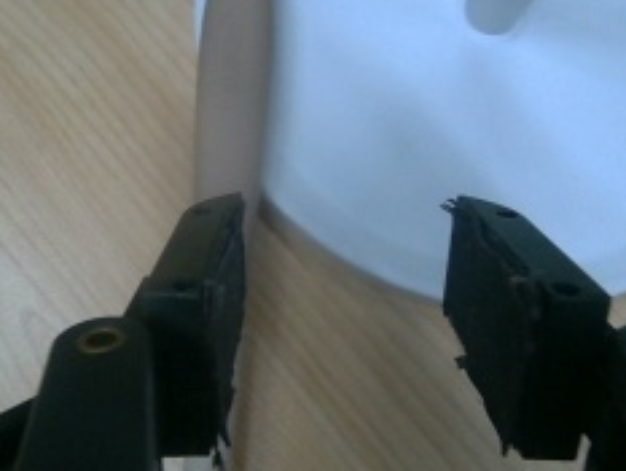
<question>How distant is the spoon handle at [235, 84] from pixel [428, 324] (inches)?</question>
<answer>3.8 in.</answer>
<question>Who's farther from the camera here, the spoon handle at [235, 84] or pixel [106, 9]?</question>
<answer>Pixel [106, 9].</answer>
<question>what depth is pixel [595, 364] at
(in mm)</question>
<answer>77 mm.</answer>
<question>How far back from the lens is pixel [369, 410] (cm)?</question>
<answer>18.4 cm.</answer>
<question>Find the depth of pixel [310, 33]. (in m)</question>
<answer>0.198 m.</answer>
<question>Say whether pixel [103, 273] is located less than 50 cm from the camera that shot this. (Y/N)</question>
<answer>Y.</answer>
